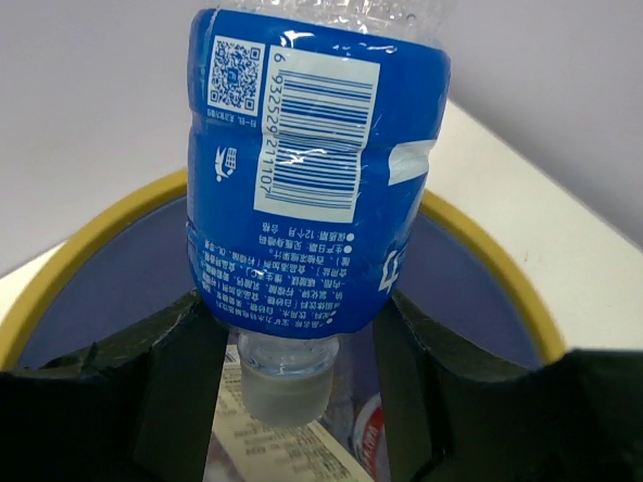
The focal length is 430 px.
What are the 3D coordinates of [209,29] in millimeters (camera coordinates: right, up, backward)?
(-22, 41, -83)

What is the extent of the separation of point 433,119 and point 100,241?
0.543ft

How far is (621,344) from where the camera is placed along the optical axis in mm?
474

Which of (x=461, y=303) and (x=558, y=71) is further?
(x=558, y=71)

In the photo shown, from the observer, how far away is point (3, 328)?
17.0 centimetres

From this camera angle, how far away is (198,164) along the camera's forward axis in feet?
0.32

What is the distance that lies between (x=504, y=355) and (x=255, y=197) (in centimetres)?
16.4

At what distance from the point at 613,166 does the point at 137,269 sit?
1.883 feet

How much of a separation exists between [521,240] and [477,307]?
1.180ft

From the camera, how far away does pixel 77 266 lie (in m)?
0.19

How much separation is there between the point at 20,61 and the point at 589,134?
0.61 m

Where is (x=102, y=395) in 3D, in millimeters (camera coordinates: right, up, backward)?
(-32, -23, -62)

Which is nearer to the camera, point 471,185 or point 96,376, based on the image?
point 96,376

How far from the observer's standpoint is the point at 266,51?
3.15 inches

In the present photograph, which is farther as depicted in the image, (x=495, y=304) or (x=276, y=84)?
(x=495, y=304)

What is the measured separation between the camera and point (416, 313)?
0.361 feet

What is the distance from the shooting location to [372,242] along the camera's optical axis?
99 millimetres

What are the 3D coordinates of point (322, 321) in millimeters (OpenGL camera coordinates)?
(0, -20, -106)

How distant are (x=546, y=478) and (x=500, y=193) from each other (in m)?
0.56

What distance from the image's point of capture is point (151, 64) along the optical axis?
40.2 cm

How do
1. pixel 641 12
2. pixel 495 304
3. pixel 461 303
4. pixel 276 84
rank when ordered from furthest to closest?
pixel 641 12 > pixel 461 303 > pixel 495 304 > pixel 276 84

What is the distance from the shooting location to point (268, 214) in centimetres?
9.2

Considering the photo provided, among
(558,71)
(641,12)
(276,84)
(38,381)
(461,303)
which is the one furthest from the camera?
(558,71)
